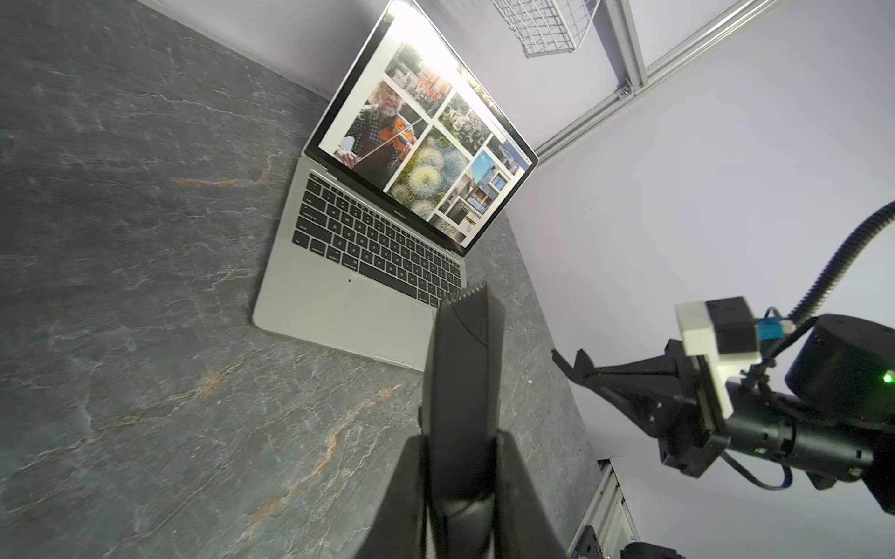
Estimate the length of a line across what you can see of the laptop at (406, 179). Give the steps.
Real span ≈ 36.3 cm
Edge pixels: (317, 343), (467, 69)
Span in the image = sqrt((467 - 317)^2 + (343 - 69)^2) = 312 px
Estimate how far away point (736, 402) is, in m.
0.25
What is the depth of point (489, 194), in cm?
52.4
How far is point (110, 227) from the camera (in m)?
0.23
